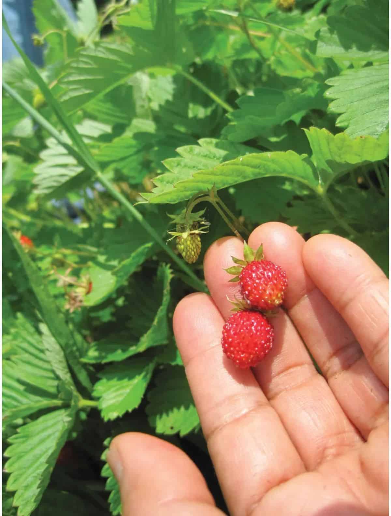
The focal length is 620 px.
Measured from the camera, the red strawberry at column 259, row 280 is 20.3 centimetres away.
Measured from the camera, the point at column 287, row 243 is 21.3 centimetres away.
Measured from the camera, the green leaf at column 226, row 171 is 19.2 centimetres away.
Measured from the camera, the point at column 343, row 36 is 21.0 centimetres away.
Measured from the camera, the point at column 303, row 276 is 21.3 centimetres away.
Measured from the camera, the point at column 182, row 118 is 25.7 centimetres away.
